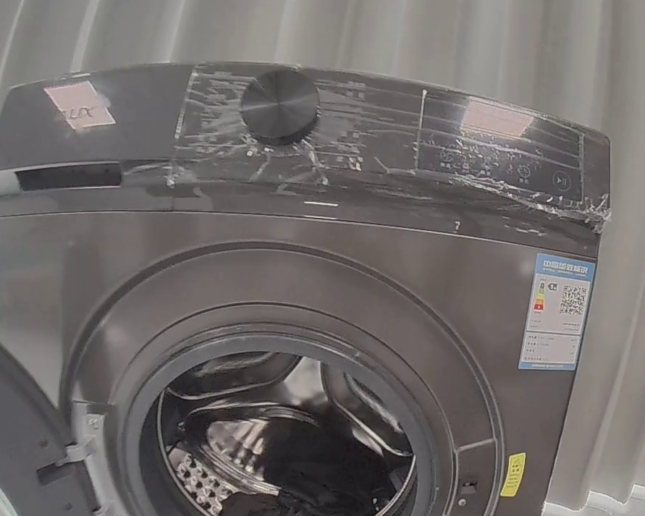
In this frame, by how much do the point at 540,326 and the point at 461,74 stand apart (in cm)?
64.0

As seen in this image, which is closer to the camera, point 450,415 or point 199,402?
point 450,415

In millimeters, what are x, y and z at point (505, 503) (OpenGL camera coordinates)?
(178, -255, -303)

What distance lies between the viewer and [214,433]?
640 millimetres

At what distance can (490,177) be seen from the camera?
0.28 m

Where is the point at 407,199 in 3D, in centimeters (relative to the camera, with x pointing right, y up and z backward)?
(6.3, 4.7, -29.3)

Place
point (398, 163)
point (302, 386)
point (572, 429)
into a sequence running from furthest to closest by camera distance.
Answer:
point (572, 429) > point (302, 386) > point (398, 163)

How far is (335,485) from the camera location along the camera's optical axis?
52.0 cm

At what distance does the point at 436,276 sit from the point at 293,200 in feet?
0.42

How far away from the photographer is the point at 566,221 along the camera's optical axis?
0.936 ft

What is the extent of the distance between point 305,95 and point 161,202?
0.14m

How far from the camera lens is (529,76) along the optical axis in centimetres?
71.1

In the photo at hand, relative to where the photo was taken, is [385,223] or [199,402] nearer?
[385,223]

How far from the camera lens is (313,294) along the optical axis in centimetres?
31.5

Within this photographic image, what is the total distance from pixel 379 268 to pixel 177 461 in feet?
1.70

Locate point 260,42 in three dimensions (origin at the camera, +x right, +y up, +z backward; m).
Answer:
(-0.138, 0.417, -0.734)

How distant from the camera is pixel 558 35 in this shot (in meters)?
0.71

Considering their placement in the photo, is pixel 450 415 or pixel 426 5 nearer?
pixel 450 415

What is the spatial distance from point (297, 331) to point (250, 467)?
0.41 meters

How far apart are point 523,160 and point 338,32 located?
64.6cm

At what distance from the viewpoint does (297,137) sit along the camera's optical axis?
0.29m

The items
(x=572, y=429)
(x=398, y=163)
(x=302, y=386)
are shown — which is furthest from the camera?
(x=572, y=429)

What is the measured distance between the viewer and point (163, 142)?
30.3cm
